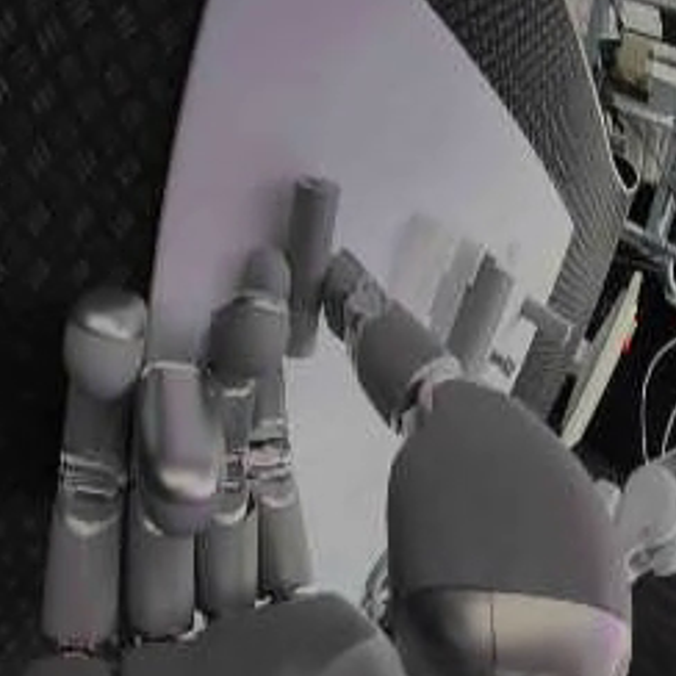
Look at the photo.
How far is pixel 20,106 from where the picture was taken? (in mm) Somewhere near 63 mm.
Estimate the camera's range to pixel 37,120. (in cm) I'd estimate 6.6 cm.
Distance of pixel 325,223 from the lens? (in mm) About 117 mm.
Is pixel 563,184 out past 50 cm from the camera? no
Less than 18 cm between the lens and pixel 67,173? yes
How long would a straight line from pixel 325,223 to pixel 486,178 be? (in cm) About 12.2 cm.
